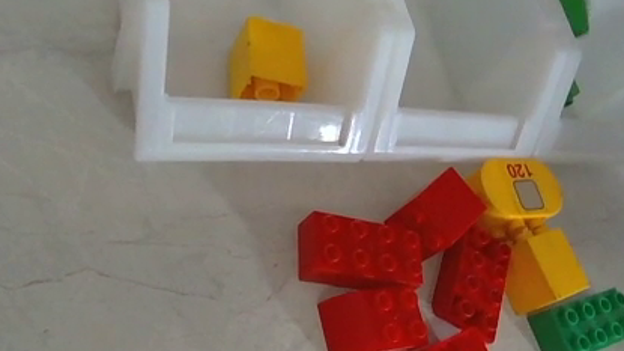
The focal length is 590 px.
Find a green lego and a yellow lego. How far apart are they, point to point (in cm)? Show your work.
Green lego: at (584, 324), depth ≈ 34.4 cm
Yellow lego: at (266, 57), depth ≈ 30.4 cm
Gap in the image plane ≈ 23.4 cm
Depth gap = 34.4 - 30.4 = 4.0 cm
Straight-line distance = √(gap in the image plane² + depth gap²) = √(23.4² + 4.0²) = 23.7 cm
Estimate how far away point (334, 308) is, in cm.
29.4
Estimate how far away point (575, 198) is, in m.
0.42
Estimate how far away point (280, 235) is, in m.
0.31
